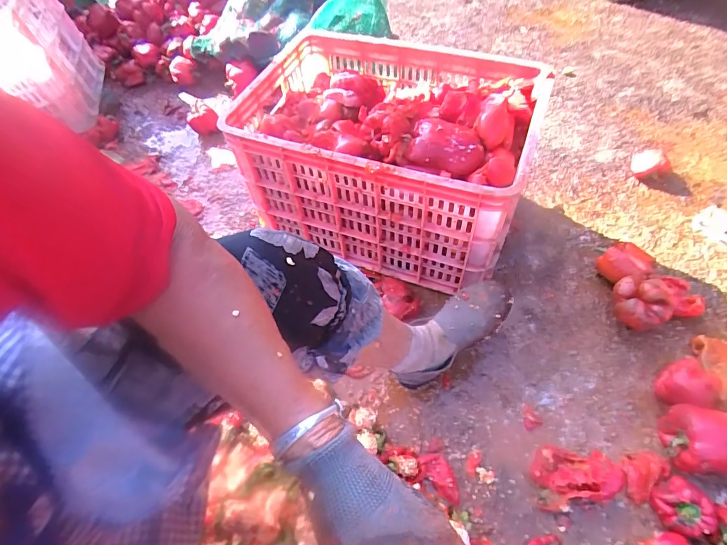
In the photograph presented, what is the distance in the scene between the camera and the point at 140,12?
142.8cm

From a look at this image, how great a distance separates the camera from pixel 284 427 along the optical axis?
10.54 inches

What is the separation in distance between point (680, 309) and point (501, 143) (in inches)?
17.34

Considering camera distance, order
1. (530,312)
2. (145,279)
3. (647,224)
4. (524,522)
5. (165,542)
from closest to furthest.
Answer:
(145,279), (165,542), (524,522), (530,312), (647,224)

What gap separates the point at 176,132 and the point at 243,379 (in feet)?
3.883

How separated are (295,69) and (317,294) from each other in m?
0.681

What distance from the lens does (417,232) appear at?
0.729 meters

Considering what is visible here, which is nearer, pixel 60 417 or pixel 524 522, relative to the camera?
pixel 60 417

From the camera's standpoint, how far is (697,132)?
1053 mm

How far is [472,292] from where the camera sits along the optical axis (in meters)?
0.689

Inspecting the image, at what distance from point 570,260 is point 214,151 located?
0.954 meters

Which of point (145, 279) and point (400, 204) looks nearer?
point (145, 279)

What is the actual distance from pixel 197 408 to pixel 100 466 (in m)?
0.082

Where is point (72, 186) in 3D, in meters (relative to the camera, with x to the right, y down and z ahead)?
(-0.143, -0.042, 0.205)

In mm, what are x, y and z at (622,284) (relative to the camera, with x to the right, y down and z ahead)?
(472, 22, 757)

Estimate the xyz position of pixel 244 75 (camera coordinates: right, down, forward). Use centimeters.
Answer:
(-36.1, -60.1, 126.6)

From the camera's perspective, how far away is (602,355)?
745 mm

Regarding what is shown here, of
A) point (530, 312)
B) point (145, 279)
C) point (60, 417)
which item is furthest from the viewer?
point (530, 312)

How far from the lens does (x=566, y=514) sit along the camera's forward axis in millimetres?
609

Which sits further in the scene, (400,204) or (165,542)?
(400,204)

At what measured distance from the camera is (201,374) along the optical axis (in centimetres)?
28.5

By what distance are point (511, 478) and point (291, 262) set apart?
0.521 m

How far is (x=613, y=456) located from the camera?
2.132 ft
